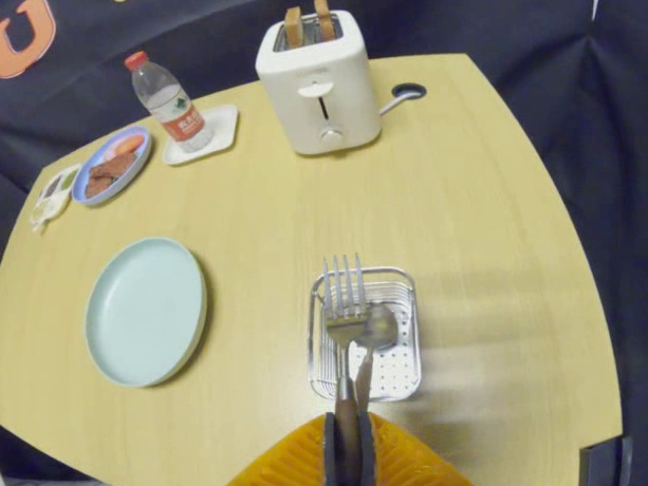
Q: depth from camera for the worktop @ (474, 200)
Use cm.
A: about 37.2 cm
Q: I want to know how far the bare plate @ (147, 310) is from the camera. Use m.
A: about 0.390 m
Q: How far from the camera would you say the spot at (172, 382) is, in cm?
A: about 33.2 cm
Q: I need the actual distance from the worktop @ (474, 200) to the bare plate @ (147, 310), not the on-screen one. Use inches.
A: about 17.1 in
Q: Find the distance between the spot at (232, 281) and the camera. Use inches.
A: about 15.3 in
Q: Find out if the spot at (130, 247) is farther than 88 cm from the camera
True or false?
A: false
